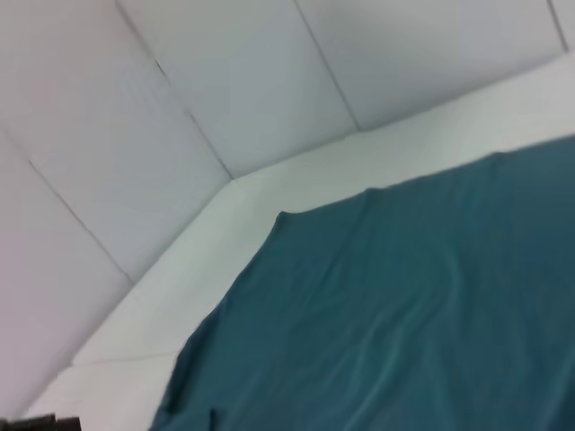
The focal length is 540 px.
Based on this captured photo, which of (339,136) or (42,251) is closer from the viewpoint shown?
(42,251)

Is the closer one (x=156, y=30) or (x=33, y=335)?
(x=33, y=335)

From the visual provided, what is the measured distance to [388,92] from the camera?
1.023 metres

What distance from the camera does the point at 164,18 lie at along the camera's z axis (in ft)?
3.784

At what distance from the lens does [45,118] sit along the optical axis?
3.359ft

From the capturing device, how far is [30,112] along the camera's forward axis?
39.55 inches

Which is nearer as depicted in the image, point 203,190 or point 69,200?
point 69,200

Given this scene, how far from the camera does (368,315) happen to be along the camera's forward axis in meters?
0.573

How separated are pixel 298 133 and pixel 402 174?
40.3 centimetres

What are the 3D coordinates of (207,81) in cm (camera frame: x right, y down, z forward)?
(-18.6, -30.0, 119.8)

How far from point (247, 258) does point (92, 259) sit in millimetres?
358

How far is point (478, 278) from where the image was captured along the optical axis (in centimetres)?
52.3

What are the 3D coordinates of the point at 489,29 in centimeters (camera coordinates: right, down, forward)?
(31.3, -30.1, 87.8)

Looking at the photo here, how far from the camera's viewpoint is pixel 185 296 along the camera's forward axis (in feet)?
2.972

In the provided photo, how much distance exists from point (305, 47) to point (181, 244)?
18.73 inches

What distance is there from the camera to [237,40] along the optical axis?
1106 mm

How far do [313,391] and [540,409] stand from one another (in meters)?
0.218

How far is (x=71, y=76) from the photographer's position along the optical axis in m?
1.073

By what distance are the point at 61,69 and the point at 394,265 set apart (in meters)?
0.790

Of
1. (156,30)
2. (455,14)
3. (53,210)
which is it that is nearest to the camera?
(455,14)

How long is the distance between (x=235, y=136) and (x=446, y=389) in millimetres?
921

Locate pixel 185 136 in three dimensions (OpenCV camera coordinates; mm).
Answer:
(-249, -189, 1263)

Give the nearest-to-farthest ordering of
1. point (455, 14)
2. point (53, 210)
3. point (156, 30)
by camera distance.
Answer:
point (455, 14) < point (53, 210) < point (156, 30)
